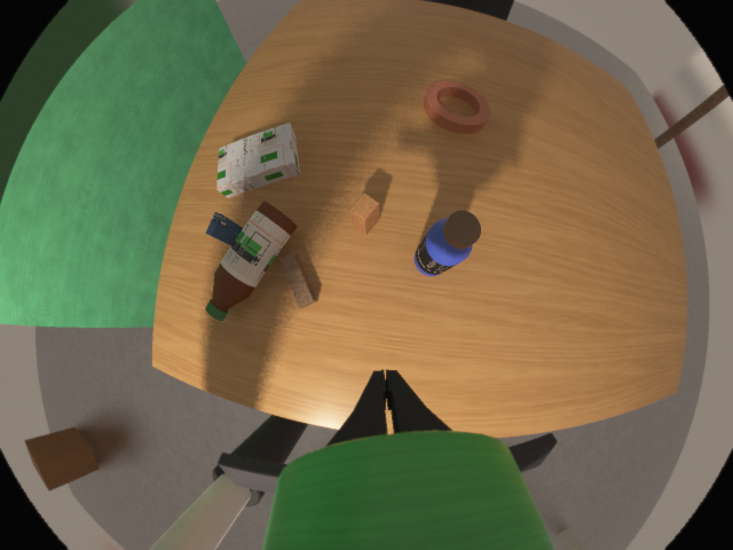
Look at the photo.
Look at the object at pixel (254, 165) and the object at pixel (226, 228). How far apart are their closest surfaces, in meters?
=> 0.06 m
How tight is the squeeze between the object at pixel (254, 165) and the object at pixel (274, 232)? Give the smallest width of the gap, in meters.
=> 0.05 m
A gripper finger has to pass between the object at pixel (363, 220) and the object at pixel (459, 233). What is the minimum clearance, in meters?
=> 0.06 m
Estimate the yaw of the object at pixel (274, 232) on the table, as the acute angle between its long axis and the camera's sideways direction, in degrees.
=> 55 degrees
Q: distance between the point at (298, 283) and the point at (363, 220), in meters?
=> 0.11 m
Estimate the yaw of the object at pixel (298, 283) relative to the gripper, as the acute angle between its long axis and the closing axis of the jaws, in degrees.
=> 66 degrees
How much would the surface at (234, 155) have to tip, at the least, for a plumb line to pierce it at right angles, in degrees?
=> 0 degrees
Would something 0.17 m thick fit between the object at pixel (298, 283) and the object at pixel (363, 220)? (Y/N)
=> N
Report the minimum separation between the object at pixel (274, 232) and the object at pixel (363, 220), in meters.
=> 0.07 m
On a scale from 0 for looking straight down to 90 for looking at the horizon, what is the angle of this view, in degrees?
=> 8 degrees
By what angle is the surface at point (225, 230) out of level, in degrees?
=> 90 degrees
